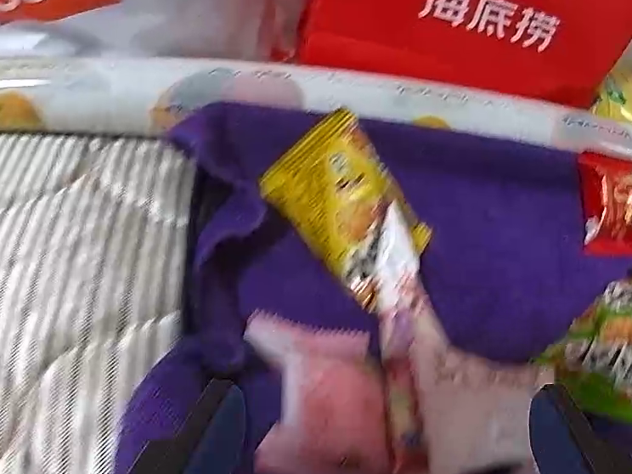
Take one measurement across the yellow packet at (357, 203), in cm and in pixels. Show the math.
Real size ≈ 5.0 cm
Opposite edges: (309, 247), (389, 175)
Size in the image = √((389 − 309)² + (247 − 175)²) = 108 px
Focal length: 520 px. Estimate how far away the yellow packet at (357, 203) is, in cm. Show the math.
Depth = focal length × real size / size in the image = 520 × 5.0 / 108 = 24.1 cm
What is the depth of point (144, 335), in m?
0.201
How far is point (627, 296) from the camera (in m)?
0.232
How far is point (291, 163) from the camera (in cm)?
24.4
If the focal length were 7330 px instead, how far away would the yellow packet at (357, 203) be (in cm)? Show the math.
Depth = focal length × real size / size in the image = 7330 × 5.0 / 108 = 339.4 cm
